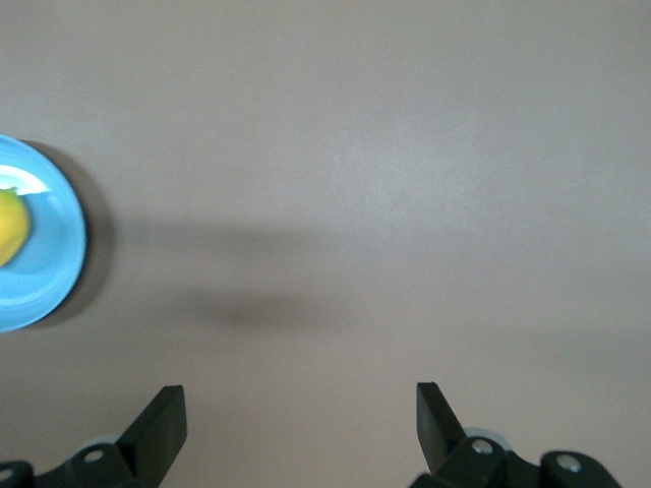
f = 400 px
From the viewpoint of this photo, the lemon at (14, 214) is 38 cm away.
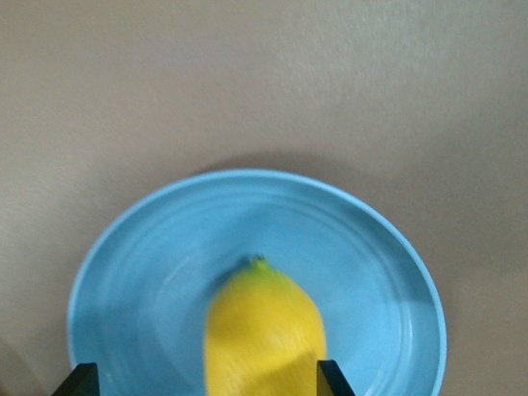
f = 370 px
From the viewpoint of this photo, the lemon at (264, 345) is 17 cm away.
